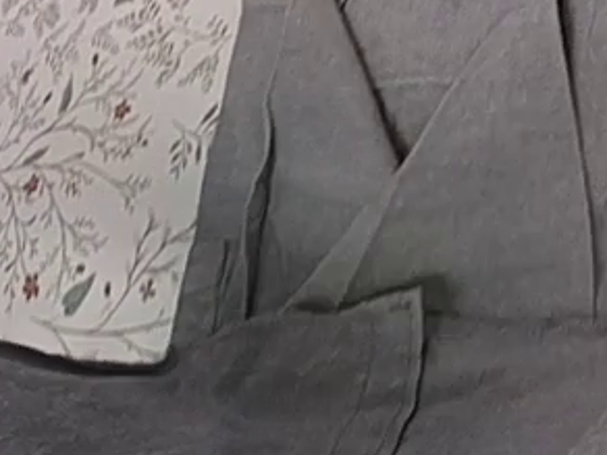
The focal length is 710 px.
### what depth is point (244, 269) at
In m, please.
0.330 meters

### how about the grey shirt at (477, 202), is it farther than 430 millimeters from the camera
no

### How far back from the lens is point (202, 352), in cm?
31.7 centimeters

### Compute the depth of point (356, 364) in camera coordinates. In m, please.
0.273 meters

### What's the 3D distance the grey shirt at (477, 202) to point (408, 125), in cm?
5.5 centimeters

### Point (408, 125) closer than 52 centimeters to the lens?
yes

